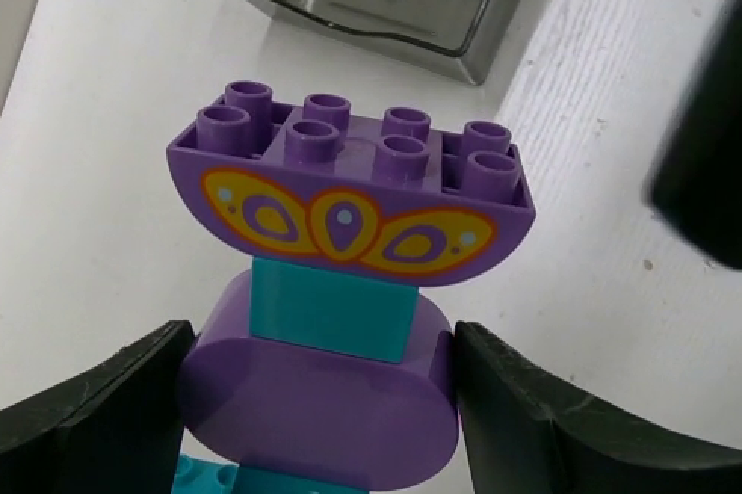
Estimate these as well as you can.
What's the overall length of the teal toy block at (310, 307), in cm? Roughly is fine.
3 cm
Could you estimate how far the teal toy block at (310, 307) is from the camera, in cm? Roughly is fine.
12 cm
